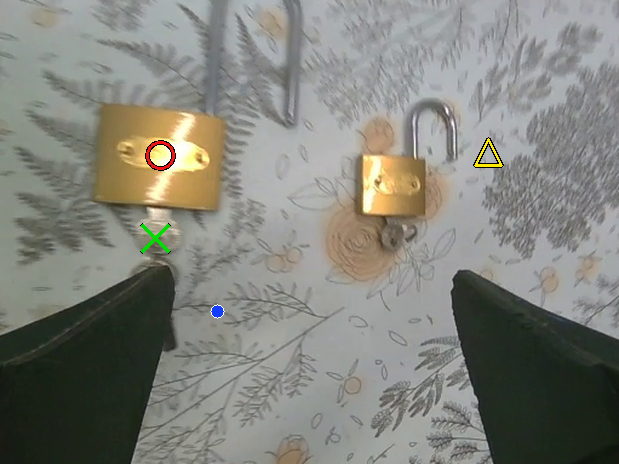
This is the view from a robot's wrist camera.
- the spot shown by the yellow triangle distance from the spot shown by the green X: 7.5in
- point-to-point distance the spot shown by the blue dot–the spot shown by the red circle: 3.2in
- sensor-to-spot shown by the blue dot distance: 9.3in
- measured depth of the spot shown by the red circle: 8.5in
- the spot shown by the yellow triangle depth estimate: 10.7in
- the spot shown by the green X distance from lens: 8.8in
